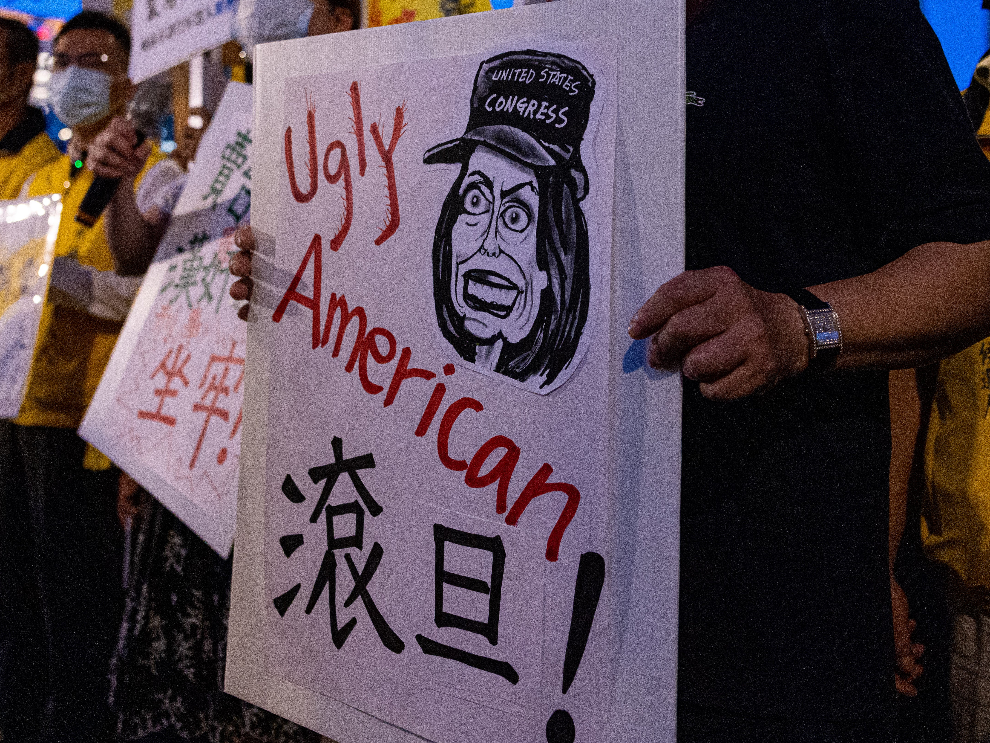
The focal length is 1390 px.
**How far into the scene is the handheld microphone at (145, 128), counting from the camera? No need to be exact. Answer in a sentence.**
Seen from the camera, the handheld microphone at (145, 128) lies at a depth of 2.4 metres.

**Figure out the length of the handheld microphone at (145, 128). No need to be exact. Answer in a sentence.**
Measured end to end, the handheld microphone at (145, 128) is approximately 0.3 metres.

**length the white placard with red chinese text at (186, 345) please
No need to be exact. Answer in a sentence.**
Taking its longest dimension, the white placard with red chinese text at (186, 345) measures about 0.6 metres.

